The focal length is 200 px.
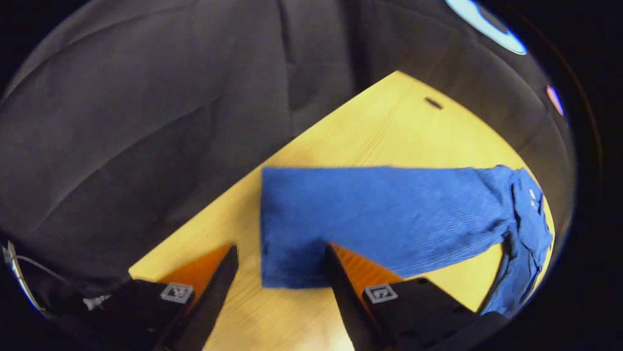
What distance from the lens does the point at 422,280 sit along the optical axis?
0.277 feet

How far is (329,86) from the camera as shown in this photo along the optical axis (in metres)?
0.679

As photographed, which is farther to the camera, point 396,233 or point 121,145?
point 121,145

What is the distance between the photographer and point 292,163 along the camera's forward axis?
21.9 cm

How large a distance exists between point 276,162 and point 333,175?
6.5 cm

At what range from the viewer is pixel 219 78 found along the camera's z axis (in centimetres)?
42.8

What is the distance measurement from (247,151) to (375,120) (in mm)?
497

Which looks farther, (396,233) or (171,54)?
(171,54)

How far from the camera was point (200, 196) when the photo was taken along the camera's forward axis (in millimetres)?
625

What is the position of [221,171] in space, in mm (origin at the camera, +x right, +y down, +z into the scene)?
(-314, -18, 640)

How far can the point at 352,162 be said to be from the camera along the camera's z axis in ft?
0.768

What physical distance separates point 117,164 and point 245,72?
1.514 feet

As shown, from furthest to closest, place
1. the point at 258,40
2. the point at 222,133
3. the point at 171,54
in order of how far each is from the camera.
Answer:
the point at 222,133
the point at 258,40
the point at 171,54

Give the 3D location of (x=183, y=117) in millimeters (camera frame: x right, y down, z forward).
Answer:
(-332, -181, 422)

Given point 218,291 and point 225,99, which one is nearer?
point 218,291

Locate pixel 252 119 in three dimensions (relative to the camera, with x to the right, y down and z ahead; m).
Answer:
(-0.188, -0.210, 0.600)

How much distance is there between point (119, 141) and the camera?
305mm

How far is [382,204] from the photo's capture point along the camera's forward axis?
0.643ft

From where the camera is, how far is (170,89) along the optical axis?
34.9cm

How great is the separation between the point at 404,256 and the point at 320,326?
106mm

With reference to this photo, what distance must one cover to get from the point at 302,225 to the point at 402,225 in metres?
0.106

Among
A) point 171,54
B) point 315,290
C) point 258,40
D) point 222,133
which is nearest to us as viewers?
point 315,290

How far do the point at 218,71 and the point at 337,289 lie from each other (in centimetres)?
56.4
